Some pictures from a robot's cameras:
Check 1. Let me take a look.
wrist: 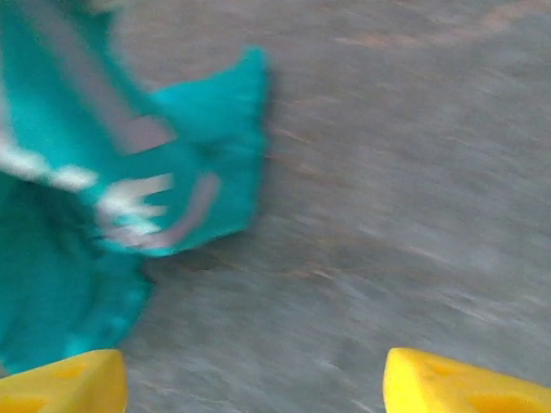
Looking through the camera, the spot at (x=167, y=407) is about 25 centimeters away.
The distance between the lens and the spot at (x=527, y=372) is 18 centimeters.
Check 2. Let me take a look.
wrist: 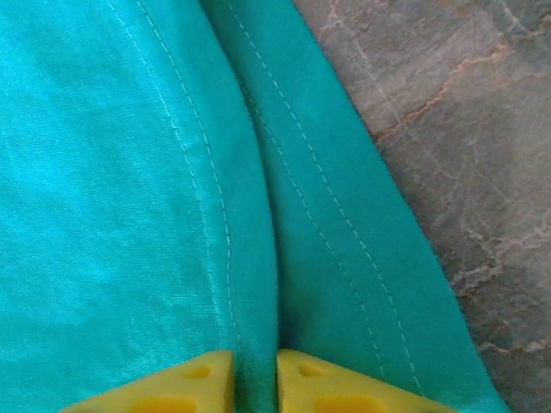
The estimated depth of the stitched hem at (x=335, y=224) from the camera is 9 centimeters.
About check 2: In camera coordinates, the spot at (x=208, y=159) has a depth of 9 centimeters.
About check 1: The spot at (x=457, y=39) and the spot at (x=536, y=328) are 17 centimeters apart.
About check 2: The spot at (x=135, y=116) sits 10 centimeters from the camera.
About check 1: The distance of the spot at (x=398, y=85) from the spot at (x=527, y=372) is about 17 centimeters.
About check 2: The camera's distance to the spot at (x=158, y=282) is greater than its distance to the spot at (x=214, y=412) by 4 centimeters.
